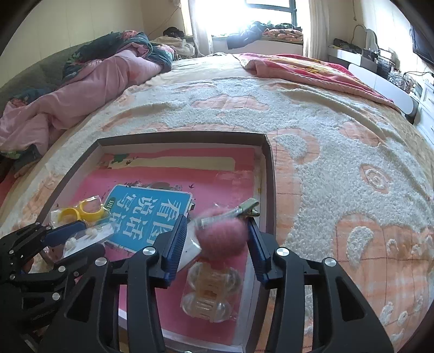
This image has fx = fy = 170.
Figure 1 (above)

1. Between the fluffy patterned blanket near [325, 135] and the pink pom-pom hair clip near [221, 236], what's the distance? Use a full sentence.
Between the fluffy patterned blanket near [325, 135] and the pink pom-pom hair clip near [221, 236], the distance is 27.1 centimetres.
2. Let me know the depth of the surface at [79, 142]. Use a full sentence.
The surface at [79, 142] has a depth from the camera of 35.5 centimetres.
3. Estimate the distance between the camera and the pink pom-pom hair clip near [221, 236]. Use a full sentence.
The camera sees the pink pom-pom hair clip near [221, 236] at a depth of 10.0 centimetres.
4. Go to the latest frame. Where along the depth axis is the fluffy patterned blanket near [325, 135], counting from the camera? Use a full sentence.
The fluffy patterned blanket near [325, 135] lies at roughly 24.8 centimetres from the camera.
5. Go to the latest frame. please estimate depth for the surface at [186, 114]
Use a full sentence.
The scene depth at the surface at [186, 114] is 34.3 centimetres.
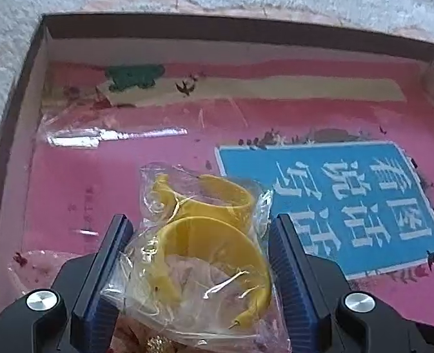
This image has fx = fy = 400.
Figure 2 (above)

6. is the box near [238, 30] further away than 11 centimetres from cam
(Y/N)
Y
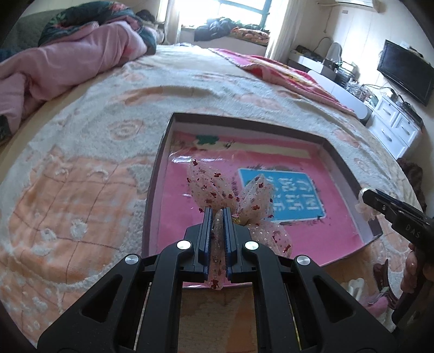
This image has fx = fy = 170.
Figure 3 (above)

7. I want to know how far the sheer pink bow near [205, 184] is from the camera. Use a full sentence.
In this image, the depth of the sheer pink bow near [205, 184] is roughly 13.5 centimetres.
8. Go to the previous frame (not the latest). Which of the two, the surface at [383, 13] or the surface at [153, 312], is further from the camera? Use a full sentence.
Of the surface at [383, 13] and the surface at [153, 312], the camera is farther from the surface at [383, 13].
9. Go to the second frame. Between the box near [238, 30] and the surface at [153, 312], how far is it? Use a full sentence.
Between the surface at [153, 312] and the box near [238, 30], the distance is 19.4 centimetres.
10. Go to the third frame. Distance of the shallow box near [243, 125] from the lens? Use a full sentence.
By my estimate, the shallow box near [243, 125] is 26.4 centimetres from the camera.
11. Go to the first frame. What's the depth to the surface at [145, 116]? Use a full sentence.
The z-distance from the camera to the surface at [145, 116] is 37.7 centimetres.
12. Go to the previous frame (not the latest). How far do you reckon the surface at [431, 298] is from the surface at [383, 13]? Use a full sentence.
The real-world distance between the surface at [431, 298] and the surface at [383, 13] is approximately 32.6 centimetres.
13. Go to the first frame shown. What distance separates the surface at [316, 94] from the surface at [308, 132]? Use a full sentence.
The segment joining the surface at [316, 94] and the surface at [308, 132] has a length of 20.0 centimetres.
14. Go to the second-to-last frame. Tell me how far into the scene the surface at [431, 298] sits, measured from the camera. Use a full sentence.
Looking through the camera, the surface at [431, 298] is about 17.5 centimetres away.
